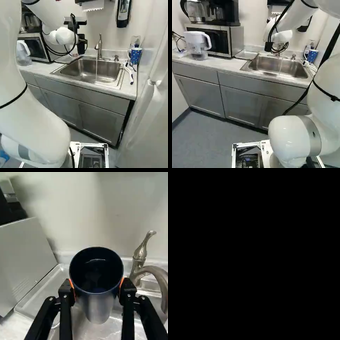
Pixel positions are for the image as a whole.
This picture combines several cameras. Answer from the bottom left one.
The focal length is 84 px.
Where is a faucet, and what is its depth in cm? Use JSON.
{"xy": [166, 290], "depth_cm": 17.4}
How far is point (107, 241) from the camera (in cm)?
44.9
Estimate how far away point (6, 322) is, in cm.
31.7
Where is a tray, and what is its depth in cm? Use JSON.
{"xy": [44, 292], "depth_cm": 42.6}
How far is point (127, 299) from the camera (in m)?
0.116
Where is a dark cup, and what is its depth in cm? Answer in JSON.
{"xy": [98, 307], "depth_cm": 11.2}
